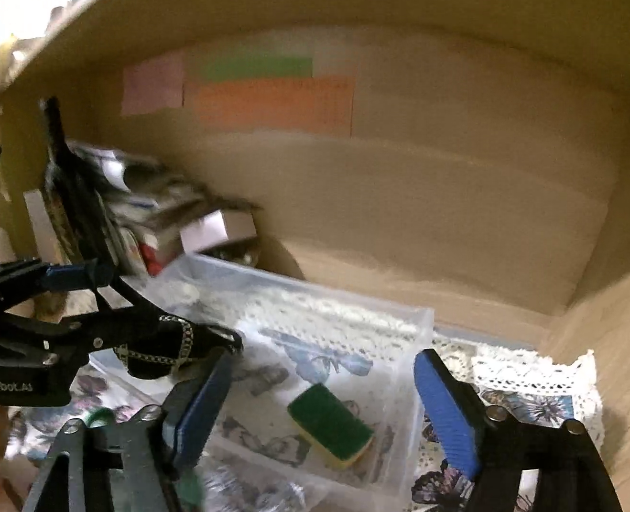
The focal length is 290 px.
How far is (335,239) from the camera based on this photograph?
0.365 meters

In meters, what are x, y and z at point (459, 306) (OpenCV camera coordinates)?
(0.184, 0.061, 0.340)

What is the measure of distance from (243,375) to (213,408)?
186 millimetres

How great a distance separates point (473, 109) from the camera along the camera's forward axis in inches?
9.35

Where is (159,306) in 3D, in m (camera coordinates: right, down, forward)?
(-0.183, 0.056, 0.310)

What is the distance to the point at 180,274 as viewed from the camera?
0.293 meters

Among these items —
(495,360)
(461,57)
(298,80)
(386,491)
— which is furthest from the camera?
(298,80)

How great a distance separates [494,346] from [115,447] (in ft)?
1.231

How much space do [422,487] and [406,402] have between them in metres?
0.083

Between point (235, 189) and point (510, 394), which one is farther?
point (235, 189)

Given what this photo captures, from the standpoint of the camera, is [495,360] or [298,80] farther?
[298,80]

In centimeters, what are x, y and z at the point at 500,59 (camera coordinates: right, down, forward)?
(17.8, -19.9, 19.9)

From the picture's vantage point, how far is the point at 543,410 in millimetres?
198

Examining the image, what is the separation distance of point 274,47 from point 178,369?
34.1 cm

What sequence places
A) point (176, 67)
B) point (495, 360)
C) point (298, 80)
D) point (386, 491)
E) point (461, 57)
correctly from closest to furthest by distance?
point (386, 491) < point (461, 57) < point (495, 360) < point (298, 80) < point (176, 67)

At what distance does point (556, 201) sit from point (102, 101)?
2.307 ft

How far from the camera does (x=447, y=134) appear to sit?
0.857 feet

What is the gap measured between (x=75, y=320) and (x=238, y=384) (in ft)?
0.579

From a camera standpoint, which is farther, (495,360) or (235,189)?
(235,189)

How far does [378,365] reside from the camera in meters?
0.271

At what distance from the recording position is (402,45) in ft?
0.760

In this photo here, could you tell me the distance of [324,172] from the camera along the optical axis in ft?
1.082

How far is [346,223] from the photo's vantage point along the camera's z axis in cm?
34.9
